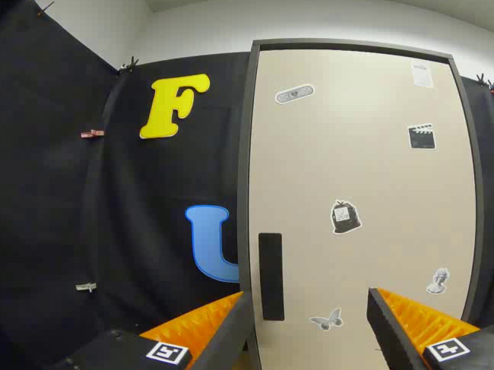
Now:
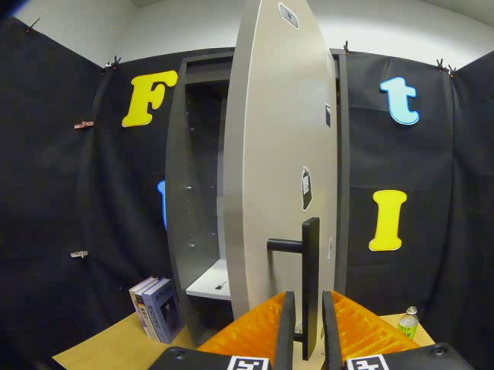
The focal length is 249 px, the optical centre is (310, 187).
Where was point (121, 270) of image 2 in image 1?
[138, 306]
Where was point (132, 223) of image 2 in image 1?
[152, 256]
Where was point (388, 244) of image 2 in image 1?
hidden
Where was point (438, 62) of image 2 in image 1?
[479, 77]
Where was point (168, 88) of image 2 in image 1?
[198, 94]
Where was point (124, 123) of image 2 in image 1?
[142, 134]
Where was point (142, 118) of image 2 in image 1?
[165, 128]
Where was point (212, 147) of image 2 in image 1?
hidden
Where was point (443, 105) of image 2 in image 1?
[488, 122]
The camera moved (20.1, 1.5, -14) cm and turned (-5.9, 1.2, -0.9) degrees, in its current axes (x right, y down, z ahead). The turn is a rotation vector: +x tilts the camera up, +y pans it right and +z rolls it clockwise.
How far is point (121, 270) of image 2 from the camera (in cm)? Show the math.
Same point in image 1: (138, 306)
Lens distortion: too large to triangulate
Estimated depth ≈ 88.8 cm
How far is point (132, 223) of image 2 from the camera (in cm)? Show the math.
Same point in image 1: (152, 256)
Lens distortion: too large to triangulate
Estimated depth ≈ 91.1 cm
